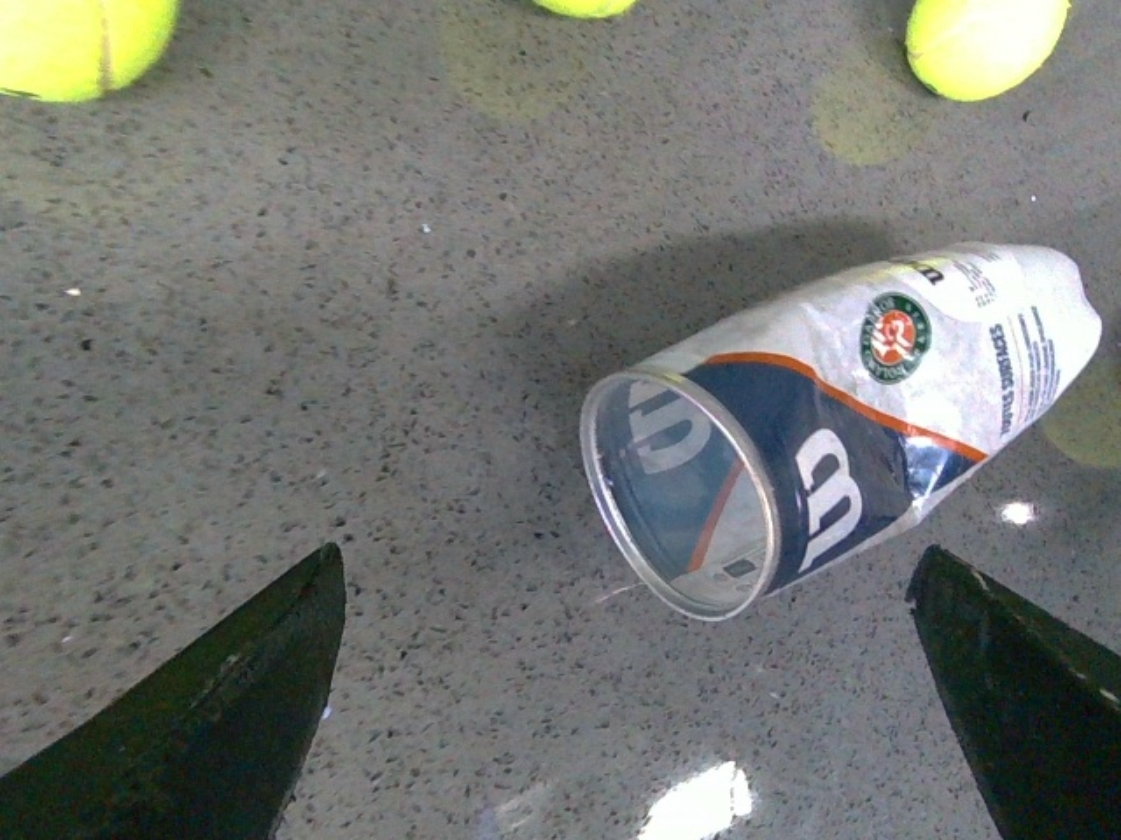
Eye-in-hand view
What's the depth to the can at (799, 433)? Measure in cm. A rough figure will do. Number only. 18
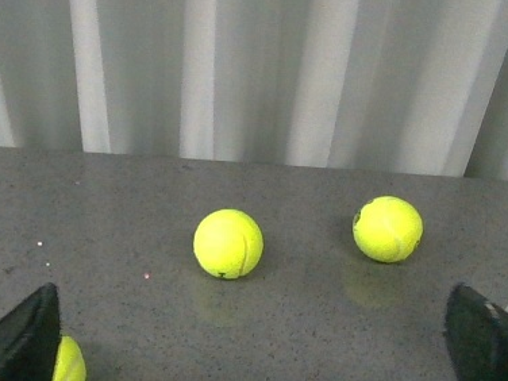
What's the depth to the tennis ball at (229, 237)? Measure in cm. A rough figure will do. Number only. 50
